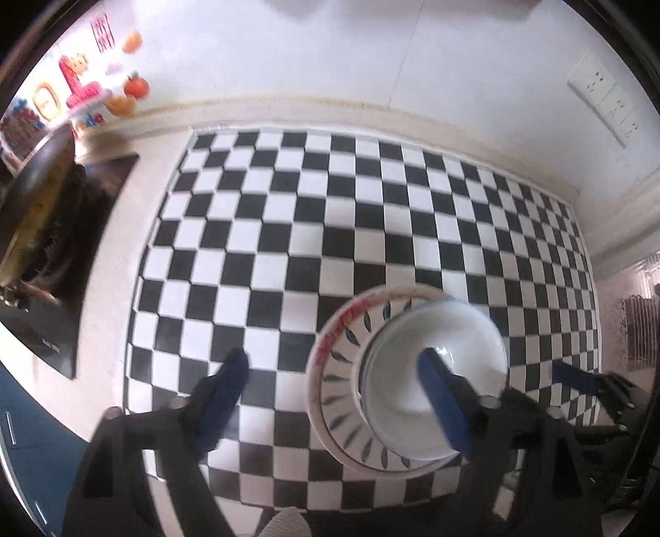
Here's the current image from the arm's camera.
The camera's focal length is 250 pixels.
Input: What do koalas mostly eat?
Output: Koalas mostly eat eucalyptus leaves.
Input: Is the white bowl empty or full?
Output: It looks empty
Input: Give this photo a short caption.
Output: Robot gripper over dishes on a kitchen counter
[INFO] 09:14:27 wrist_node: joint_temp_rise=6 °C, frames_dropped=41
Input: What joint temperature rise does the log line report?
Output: The log line reports a joint temperature rise of 6 °C.
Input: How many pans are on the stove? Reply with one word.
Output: One
Input: What is the depth value of the checkered mat at (x=289, y=231)?
Output: ~32.0 centimeters
